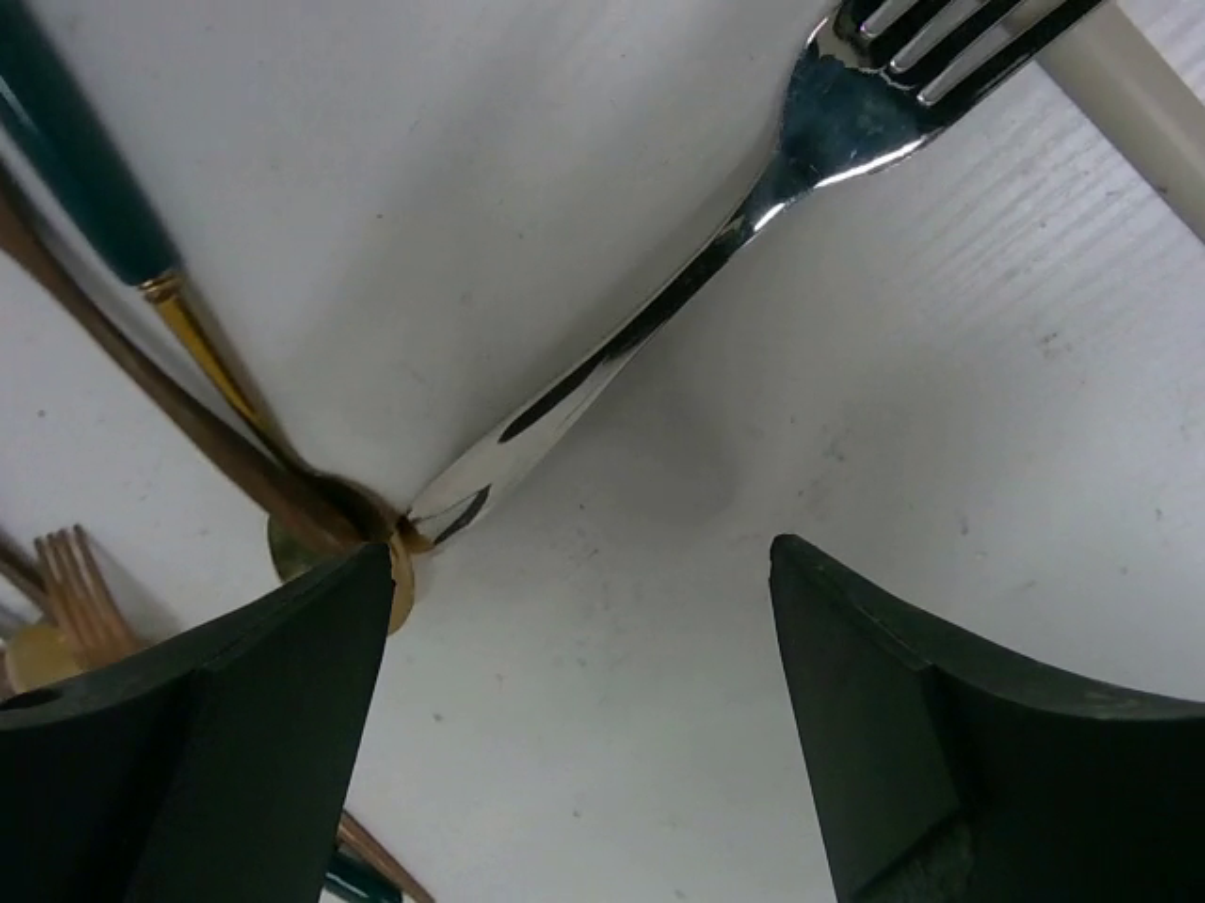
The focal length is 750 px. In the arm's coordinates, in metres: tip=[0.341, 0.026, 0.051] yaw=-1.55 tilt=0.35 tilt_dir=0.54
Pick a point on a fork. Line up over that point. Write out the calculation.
Fork: pixel (889, 70)
Spot straight below the gripper: (605, 476)
Offset right in the picture: about 0.047 m
Offset up in the picture: about 0.085 m
Picture right, in the arm's axes = (cos(yaw), sin(yaw)) = (cos(-1.55), sin(-1.55)) = (0.021, -1.000)
Picture up, in the arm's axes = (-sin(yaw), cos(yaw)) = (1.000, 0.021)
Move = offset right * picture right + offset up * picture up = 0.047 * (0.021, -1.000) + 0.085 * (1.000, 0.021) = (0.086, -0.045) m
New position = tip + move = (0.341, 0.026) + (0.086, -0.045) = (0.427, -0.019) m
Length of the move = sqrt(0.086^2 + (-0.045)^2) = 0.097 m
Already lined up (within 0.02 m)? 0.097 >= 0.02, so no
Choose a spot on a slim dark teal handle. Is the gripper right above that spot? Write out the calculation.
Slim dark teal handle: pixel (48, 117)
Spot straight below the gripper: (605, 476)
Offset right in the picture: about -0.100 m
Offset up in the picture: about 0.078 m
Picture right, in the arm's axes = (cos(yaw), sin(yaw)) = (cos(-1.55), sin(-1.55)) = (0.021, -1.000)
Picture up, in the arm's axes = (-sin(yaw), cos(yaw)) = (1.000, 0.021)
Move = offset right * picture right + offset up * picture up = -0.100 * (0.021, -1.000) + 0.078 * (1.000, 0.021) = (0.076, 0.102) m
New position = tip + move = (0.341, 0.026) + (0.076, 0.102) = (0.417, 0.128) m
Length of the move = sqrt(0.076^2 + 0.102^2) = 0.127 m
Lined up (within 0.02 m)? 0.127 >= 0.02, so no
